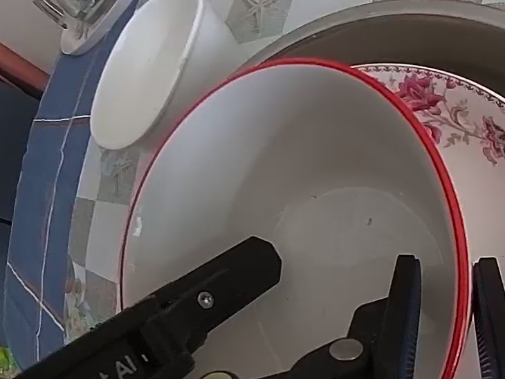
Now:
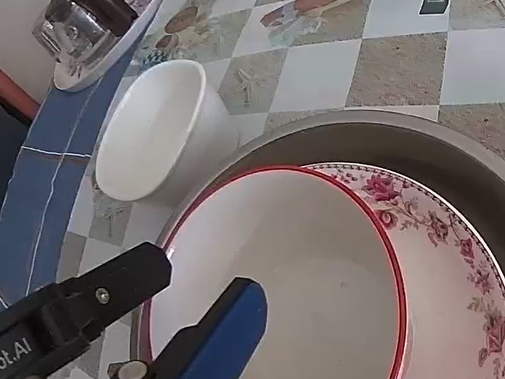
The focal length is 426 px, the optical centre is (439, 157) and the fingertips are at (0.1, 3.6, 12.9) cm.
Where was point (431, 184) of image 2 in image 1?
[484, 82]
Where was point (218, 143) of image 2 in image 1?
[221, 68]
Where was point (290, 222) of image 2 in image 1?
[305, 140]
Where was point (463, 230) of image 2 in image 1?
out of view
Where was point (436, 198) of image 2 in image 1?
[493, 98]
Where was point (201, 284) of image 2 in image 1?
[194, 227]
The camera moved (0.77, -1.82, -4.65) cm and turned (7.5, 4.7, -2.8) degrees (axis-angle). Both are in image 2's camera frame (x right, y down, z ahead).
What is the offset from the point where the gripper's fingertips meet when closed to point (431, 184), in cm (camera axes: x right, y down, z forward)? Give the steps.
Same point in image 1: (484, 82)
Lens distortion: small
Without the rotation = (484, 82) rotated by (-7.5, -4.7, 2.8) degrees = (451, 140)
Disparity in y = 140 - 184 = -44 px
Pixels from centre = 140 - 157 = -17 px
Depth = (focal length · move down - pixels from centre · move ahead) / disparity = (426 · (-1.82) - (-17) · (-4.65)) / (-44) = (-775.32 - 79.05) / (-44) = -854.37 / (-44) = 19.4 cm
Right of the camera = (x - centre x) · depth / focal length = (431 - 439) · 19.4 / 426 = -0.4 cm
Down from the camera = (y - centre y) · depth / focal length = (184 - 157) · 19.4 / 426 = 1.2 cm
Offset = (right, down, depth) - fingertips = (-0.4, 1.2, 19.4) - (0.1, 3.6, 12.9) = (-0.5, -2.4, 6.5) cm
Between the fingers? no
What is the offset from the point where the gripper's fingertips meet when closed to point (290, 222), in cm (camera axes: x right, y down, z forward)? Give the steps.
Same point in image 1: (305, 140)
Lens distortion: too large to triangulate
Depth ≈ 17.9 cm
Right of the camera ≈ -6.6 cm
Down from the camera ≈ 2.9 cm
Offset = (right, down, depth) - fingertips = (-6.6, 2.9, 17.9) - (0.1, 3.6, 12.9) = (-6.7, -0.7, 5.0) cm
Between the fingers? no
